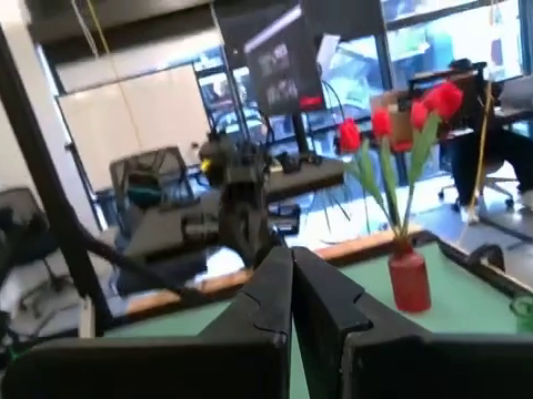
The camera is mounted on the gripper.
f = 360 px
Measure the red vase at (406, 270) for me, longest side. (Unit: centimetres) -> 11.6 cm
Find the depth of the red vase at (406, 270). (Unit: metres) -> 0.576 m
